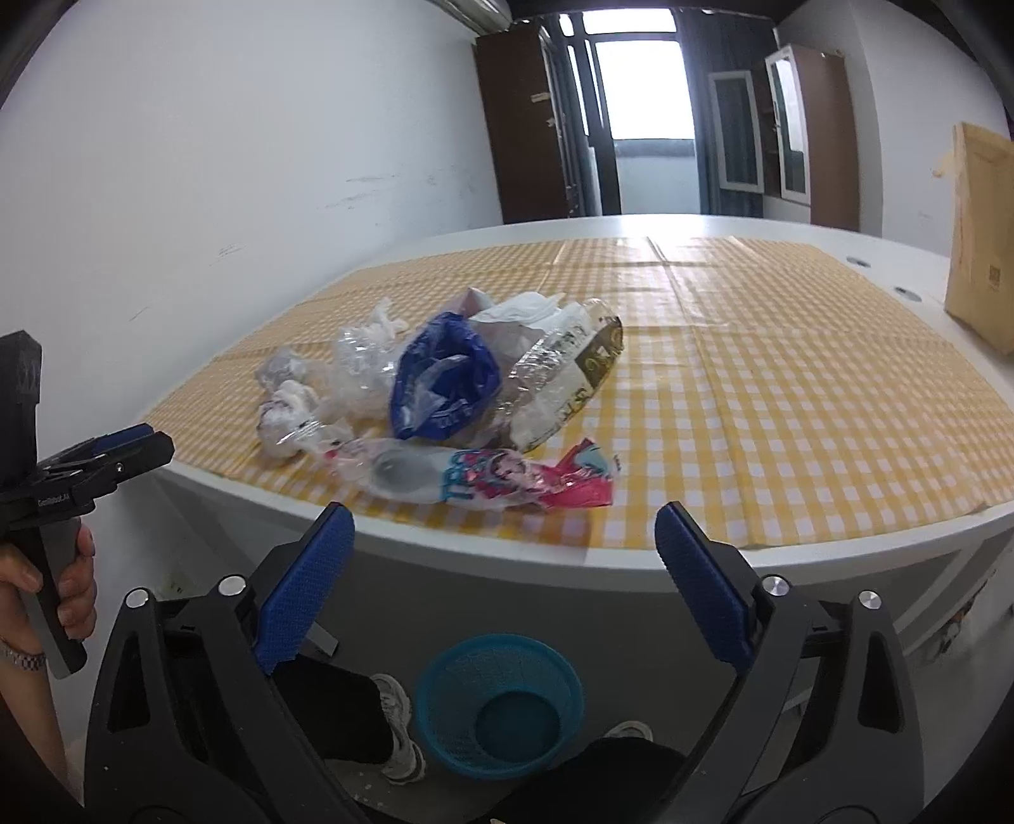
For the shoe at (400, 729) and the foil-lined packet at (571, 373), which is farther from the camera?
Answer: The shoe
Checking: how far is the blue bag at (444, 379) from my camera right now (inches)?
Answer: 9.6in
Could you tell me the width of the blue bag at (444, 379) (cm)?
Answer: 8.7cm
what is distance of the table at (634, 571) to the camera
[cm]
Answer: 16.3cm
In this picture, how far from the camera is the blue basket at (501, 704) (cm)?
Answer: 66.3cm
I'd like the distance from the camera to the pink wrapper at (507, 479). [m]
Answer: 0.197m
